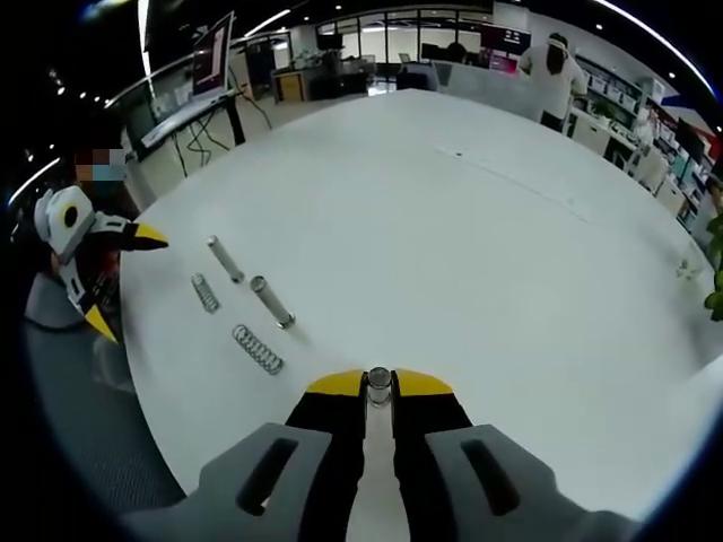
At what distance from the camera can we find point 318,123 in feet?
1.752

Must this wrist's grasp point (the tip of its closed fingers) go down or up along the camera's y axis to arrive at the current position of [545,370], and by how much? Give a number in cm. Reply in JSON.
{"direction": "down", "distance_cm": 2.3}

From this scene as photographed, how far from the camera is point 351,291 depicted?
211 millimetres

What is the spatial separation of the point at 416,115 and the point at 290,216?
488 millimetres

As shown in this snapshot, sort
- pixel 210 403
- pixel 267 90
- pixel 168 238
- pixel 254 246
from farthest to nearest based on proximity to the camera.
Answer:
pixel 267 90 → pixel 168 238 → pixel 254 246 → pixel 210 403

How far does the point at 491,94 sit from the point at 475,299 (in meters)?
1.062

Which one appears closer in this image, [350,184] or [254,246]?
[254,246]

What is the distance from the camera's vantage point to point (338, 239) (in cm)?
25.4

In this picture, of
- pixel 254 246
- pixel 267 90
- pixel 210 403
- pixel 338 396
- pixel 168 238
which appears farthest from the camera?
pixel 267 90

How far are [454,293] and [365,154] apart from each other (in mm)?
302

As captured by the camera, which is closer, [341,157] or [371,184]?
[371,184]

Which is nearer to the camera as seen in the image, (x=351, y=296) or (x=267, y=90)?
(x=351, y=296)

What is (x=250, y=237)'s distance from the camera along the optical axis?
0.880 feet

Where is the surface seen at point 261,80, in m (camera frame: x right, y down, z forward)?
(-2.380, -4.123, 3.632)

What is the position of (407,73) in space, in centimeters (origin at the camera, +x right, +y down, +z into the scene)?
(67.0, -351.6, 323.3)

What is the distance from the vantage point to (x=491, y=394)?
14.3cm

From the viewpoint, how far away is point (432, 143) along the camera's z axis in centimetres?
41.3

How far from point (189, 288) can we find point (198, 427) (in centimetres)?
16.1

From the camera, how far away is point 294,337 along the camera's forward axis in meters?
0.185

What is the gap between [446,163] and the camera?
360 mm

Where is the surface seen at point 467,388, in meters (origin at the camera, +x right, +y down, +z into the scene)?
(0.071, 0.088, 0.149)

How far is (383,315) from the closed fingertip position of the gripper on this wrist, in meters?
0.073

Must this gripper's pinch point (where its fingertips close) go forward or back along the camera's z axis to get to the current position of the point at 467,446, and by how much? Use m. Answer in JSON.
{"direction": "back", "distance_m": 0.075}

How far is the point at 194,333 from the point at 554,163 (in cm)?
69.9

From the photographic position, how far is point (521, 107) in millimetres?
696

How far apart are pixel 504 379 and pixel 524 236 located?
0.582 ft

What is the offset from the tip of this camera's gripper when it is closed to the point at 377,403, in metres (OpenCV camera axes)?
(0.001, 0.031, 0.021)
